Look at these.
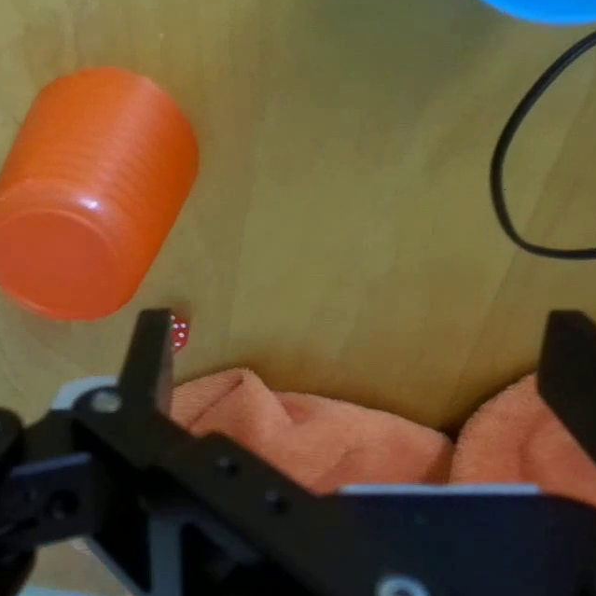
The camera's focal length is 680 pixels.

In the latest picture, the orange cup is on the left.
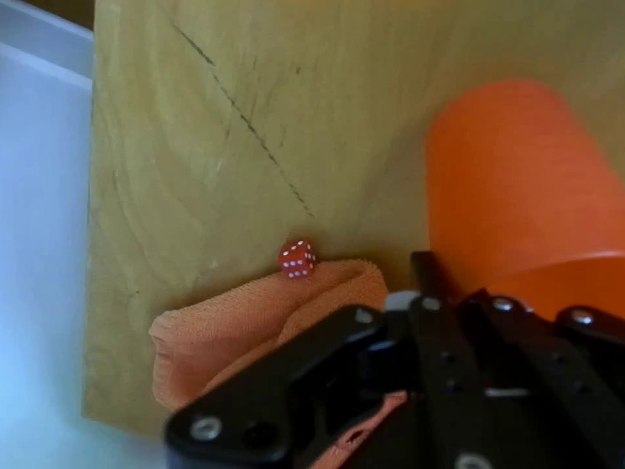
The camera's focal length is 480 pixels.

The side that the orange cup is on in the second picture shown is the right.
